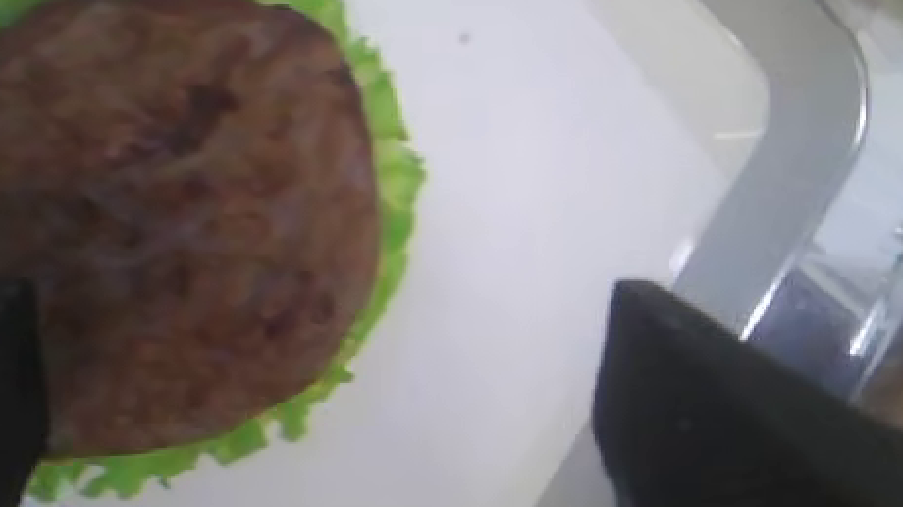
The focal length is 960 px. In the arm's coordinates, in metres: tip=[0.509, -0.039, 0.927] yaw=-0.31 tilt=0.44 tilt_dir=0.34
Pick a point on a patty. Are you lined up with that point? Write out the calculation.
Patty: at (138, 230)
Going straight down, the gripper lands at: (227, 265)
Error right in the picture ≈ -0.015 m
Error up in the picture ≈ 0.007 m
Picture right, in the arm's axes = (cos(yaw), sin(yaw)) = (cos(-0.31), sin(-0.31)) = (0.952, -0.305)
Picture up, in the arm's axes = (-sin(yaw), cos(yaw)) = (0.305, 0.952)
Move = error right * picture right + error up * picture up = -0.015 * (0.952, -0.305) + 0.007 * (0.305, 0.952) = (-0.012, 0.011) m
New position = tip + move = (0.509, -0.039) + (-0.012, 0.011) = (0.497, -0.028) m
Length of the move = sqrt((-0.012)^2 + 0.011^2) = 0.016 m
Lined up (within 0.02 m)? 0.016 < 0.02, so yes
